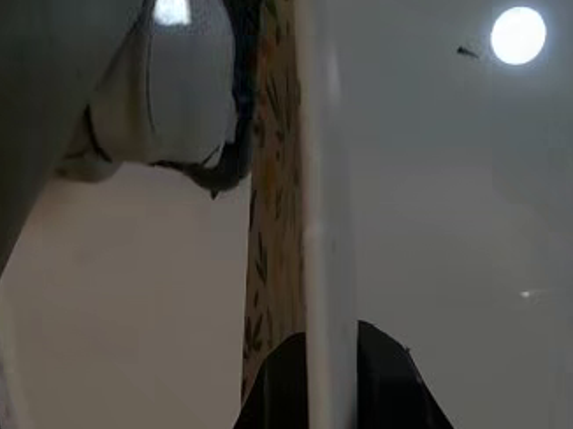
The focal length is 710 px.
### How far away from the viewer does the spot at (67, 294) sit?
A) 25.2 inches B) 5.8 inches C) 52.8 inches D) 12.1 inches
A

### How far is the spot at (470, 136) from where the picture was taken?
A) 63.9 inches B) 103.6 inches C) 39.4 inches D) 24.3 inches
D

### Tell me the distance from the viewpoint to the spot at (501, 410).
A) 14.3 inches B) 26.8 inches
B

